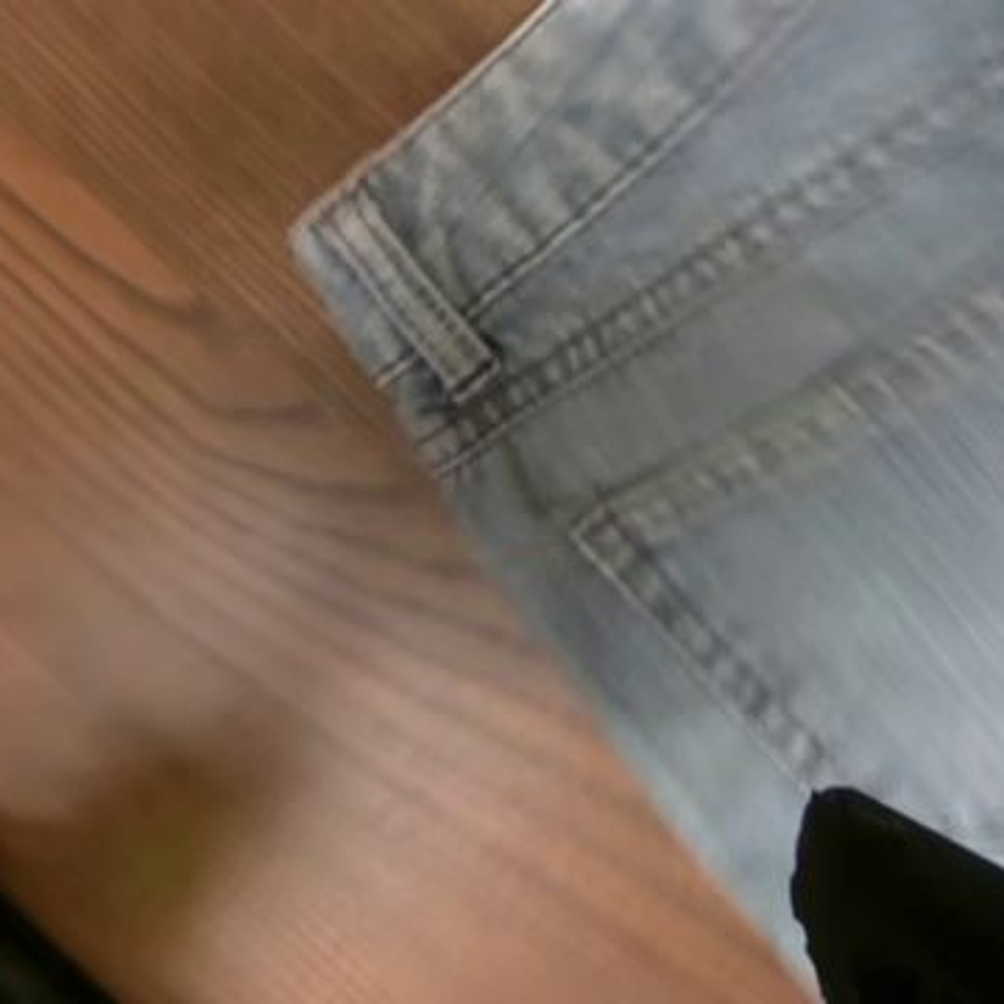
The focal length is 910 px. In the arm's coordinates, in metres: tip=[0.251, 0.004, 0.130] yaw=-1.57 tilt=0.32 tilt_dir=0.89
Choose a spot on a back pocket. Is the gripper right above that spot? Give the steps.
Back pocket: pixel (955, 531)
Where the gripper would land: (507, 509)
Offset right in the image ≈ 0.098 m
Offset up in the image ≈ 0.002 m
Image right, in the arm's axes = (cos(yaw), sin(yaw)) = (cos(-1.57), sin(-1.57)) = (0.001, -1.000)
Image up, in the arm's axes = (-sin(yaw), cos(yaw)) = (1.000, 0.001)
Move = offset right * image right + offset up * image up = 0.098 * (0.001, -1.000) + 0.002 * (1.000, 0.001) = (0.002, -0.098) m
New position = tip + move = (0.251, 0.004) + (0.002, -0.098) = (0.253, -0.094) m
Distance to move = sqrt(0.002^2 + (-0.098)^2) = 0.098 m
Lined up (within 0.02 m)? 0.098 >= 0.02, so no
